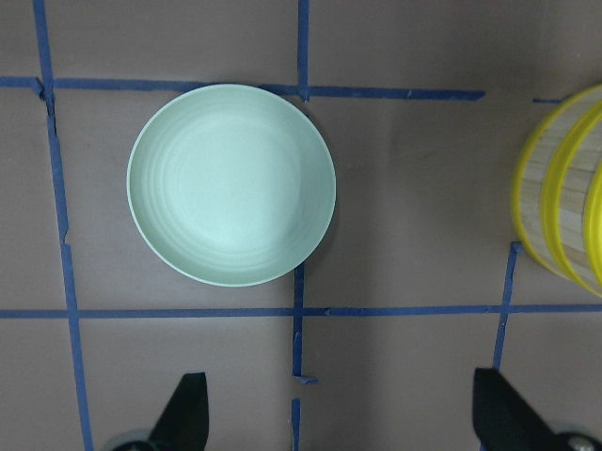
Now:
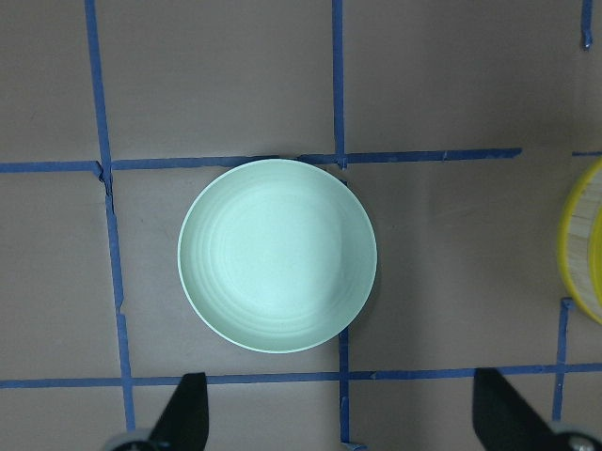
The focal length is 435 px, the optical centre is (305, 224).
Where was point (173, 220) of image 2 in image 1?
[123, 146]
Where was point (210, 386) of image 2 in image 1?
[162, 320]
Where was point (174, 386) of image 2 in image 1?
[124, 320]
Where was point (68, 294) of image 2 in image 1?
[7, 222]
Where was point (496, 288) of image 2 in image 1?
[450, 230]
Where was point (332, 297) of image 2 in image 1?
[289, 233]
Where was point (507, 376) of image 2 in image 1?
[454, 315]
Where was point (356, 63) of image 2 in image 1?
out of view
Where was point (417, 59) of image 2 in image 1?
out of view
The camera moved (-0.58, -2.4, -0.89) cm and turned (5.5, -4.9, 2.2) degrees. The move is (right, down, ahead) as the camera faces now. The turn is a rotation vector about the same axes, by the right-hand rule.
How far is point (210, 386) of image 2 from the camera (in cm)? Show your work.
Same point in image 1: (162, 320)
Lens distortion: small
With the camera's turn undone = (162, 320) rotated by (-5.5, 4.9, -2.2) degrees = (204, 367)
Parallax in y = 367 - 386 = -19 px
Pixels from centre = 367 - 224 = 143 px
Depth = (focal length * move down - pixels from centre * move ahead) / parallax = (435 * (-2.4) - 143 * (-0.89)) / (-19) = (-1044 - (-127.27)) / (-19) = -916.73 / (-19) = 48.2 cm
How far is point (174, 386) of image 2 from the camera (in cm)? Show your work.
Same point in image 1: (124, 320)
Lens distortion: small
With the camera's turn undone = (124, 320) rotated by (-5.5, 4.9, -2.2) degrees = (167, 367)
Parallax in y = 367 - 386 = -19 px
Pixels from centre = 367 - 224 = 143 px
Depth = (focal length * move down - pixels from centre * move ahead) / parallax = (435 * (-2.4) - 143 * (-0.89)) / (-19) = (-1044 - (-127.27)) / (-19) = -916.73 / (-19) = 48.2 cm
